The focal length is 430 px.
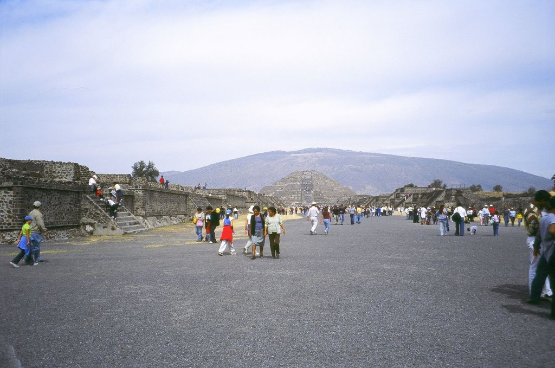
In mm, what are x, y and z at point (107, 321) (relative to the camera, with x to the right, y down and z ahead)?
(-2204, 1780, 5535)

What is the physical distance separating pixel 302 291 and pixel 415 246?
937cm

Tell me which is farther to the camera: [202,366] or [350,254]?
[350,254]

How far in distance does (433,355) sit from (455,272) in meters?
5.44

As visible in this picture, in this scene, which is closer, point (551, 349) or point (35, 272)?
point (551, 349)

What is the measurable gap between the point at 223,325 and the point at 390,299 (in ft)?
9.11

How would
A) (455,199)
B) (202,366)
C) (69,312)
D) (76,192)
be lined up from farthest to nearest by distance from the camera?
(455,199), (76,192), (69,312), (202,366)

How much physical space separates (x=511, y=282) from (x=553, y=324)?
113 inches

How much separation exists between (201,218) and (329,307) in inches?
506

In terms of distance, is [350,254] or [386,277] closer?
[386,277]

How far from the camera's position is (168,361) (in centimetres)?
421

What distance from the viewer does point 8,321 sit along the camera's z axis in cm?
556

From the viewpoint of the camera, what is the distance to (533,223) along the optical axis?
275 inches

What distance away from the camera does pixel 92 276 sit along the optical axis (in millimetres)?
8891

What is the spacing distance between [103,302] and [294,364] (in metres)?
3.70

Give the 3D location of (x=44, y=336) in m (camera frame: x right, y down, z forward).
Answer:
(-2.70, 1.77, 4.96)

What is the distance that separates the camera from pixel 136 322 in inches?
217

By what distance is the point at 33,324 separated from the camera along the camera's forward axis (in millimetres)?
5430

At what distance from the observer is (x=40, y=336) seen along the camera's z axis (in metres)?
4.96

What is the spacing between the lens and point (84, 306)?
6.31 m

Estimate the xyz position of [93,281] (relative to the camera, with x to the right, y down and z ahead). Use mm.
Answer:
(-3607, 1902, 8391)

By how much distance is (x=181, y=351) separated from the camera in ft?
14.7

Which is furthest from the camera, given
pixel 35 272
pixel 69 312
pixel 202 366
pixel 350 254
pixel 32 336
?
pixel 350 254
